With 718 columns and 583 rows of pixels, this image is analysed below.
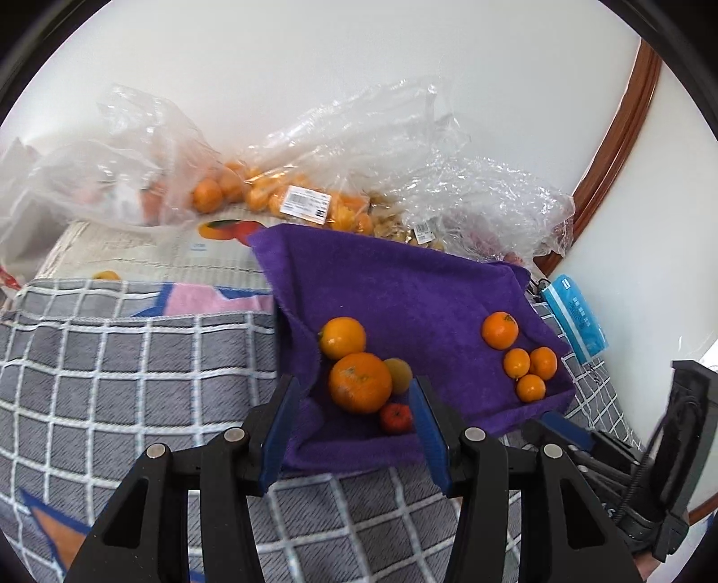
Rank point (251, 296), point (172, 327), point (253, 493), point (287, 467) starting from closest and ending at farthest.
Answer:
point (253, 493) → point (287, 467) → point (172, 327) → point (251, 296)

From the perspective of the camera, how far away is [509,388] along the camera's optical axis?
0.822 feet

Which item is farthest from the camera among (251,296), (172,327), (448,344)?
(448,344)

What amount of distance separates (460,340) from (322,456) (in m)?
0.196

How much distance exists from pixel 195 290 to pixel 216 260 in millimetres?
44

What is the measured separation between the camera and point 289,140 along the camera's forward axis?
27.5 centimetres

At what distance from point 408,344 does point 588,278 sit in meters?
0.609

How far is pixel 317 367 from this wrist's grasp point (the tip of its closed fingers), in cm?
5.5

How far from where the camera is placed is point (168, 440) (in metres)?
0.127

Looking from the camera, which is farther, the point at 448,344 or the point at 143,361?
the point at 448,344

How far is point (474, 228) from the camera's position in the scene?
346mm

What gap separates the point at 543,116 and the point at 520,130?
71 mm

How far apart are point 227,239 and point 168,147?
0.129m

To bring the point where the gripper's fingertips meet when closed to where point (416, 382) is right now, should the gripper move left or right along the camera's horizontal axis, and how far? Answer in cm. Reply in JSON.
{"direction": "right", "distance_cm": 2.5}

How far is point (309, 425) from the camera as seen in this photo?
0.444ft

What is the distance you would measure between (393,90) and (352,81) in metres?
0.089

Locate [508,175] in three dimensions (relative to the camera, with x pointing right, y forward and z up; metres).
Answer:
(0.192, 0.275, 0.170)

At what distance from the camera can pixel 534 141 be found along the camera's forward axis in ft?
1.232

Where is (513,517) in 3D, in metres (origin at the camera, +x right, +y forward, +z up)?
(0.136, 0.157, -0.176)

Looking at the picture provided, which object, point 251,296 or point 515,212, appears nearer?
point 251,296

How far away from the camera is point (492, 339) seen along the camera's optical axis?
0.898 ft

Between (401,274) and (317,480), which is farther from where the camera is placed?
(401,274)

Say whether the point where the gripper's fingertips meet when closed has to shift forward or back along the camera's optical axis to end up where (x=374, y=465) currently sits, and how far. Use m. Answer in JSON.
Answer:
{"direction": "forward", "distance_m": 0.020}

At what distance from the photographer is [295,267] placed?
0.240 meters

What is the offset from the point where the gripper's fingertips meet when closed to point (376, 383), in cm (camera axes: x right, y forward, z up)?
(1.4, 4.1, -1.1)

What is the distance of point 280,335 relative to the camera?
0.594 ft

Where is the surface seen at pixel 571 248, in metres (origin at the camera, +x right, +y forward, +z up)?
(0.572, 0.549, 0.167)
